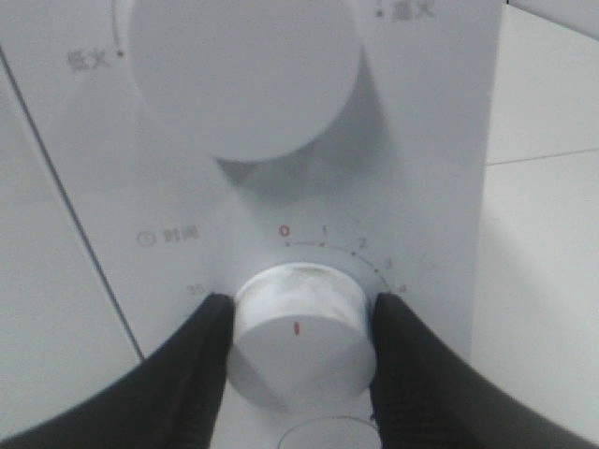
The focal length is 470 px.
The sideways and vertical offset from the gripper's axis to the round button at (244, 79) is 0.9 centimetres to the left and 6.5 centimetres up.
